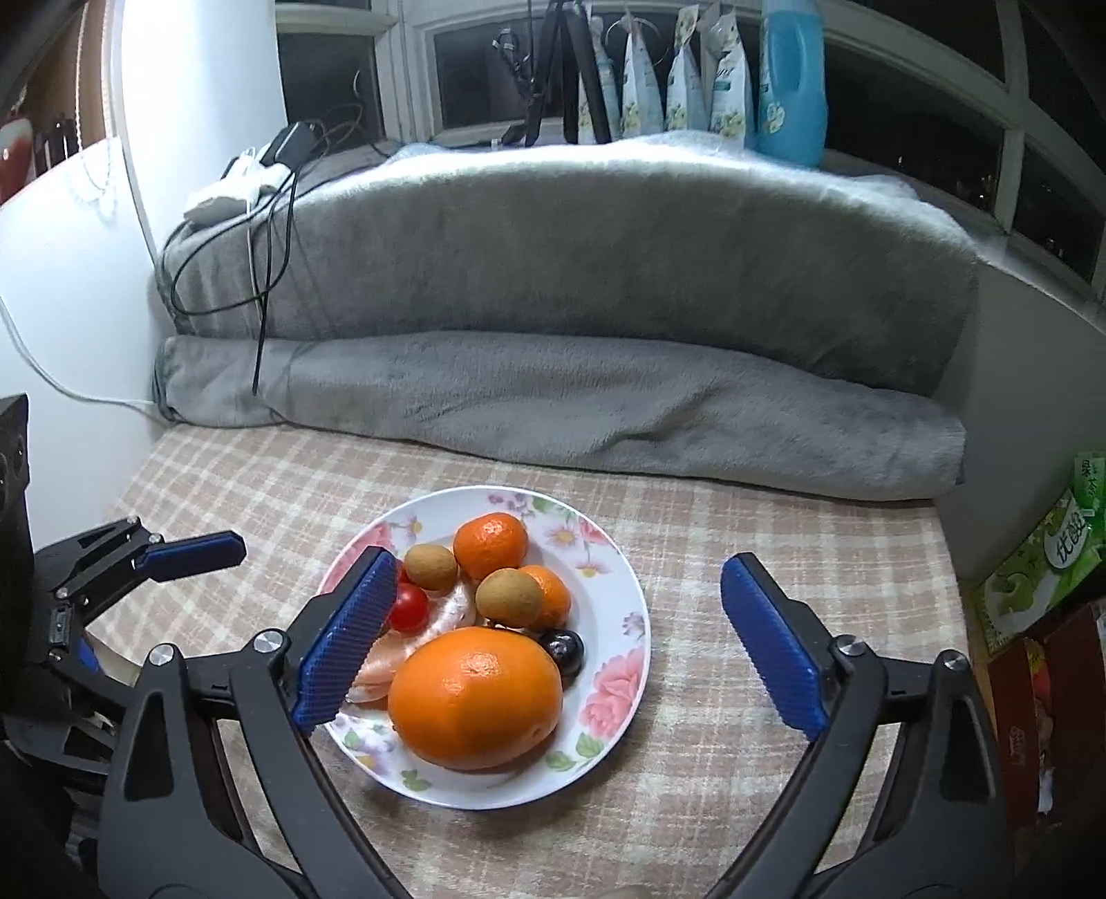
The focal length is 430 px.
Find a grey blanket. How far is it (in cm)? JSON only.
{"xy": [601, 404], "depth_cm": 29.0}
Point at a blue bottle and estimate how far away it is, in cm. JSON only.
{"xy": [793, 113], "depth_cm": 34.9}
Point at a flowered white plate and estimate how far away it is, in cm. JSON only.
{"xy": [570, 544], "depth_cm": 23.2}
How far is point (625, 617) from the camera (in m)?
0.194
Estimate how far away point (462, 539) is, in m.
0.214
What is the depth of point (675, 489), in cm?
28.7
